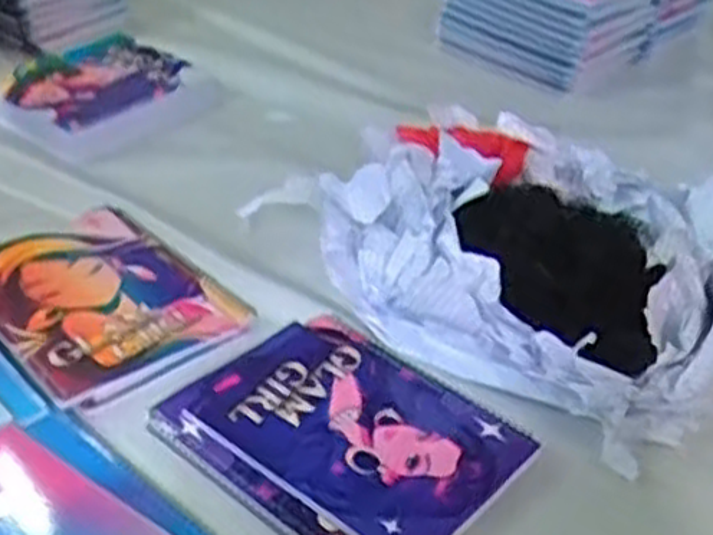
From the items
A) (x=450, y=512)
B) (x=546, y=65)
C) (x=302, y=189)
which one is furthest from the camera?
(x=546, y=65)

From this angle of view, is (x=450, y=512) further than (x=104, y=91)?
No

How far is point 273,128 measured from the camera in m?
1.051

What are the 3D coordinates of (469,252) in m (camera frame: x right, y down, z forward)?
(0.080, -0.011, 0.705)

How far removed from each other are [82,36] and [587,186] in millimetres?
613

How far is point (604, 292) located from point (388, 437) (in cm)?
20.5

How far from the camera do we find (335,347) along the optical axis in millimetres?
750

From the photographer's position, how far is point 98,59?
3.601 ft

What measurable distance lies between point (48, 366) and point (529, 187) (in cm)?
41.6

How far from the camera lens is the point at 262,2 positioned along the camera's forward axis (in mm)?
1431

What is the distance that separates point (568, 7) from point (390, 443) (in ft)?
2.166

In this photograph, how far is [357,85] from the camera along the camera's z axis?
47.61 inches

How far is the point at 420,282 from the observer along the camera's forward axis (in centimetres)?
71.2

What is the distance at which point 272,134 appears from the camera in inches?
41.24

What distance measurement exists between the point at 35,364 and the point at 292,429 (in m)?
0.190

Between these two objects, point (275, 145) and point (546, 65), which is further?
point (546, 65)

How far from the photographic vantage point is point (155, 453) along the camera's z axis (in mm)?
661

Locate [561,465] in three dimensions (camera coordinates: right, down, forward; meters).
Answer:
(0.142, 0.137, 0.688)

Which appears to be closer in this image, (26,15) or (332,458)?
(332,458)

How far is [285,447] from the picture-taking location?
66.2 centimetres

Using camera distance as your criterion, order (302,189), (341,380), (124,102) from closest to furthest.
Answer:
1. (341,380)
2. (302,189)
3. (124,102)

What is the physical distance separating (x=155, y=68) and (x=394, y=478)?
23.55 inches

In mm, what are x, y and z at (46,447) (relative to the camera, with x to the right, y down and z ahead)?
(-201, 117, 655)
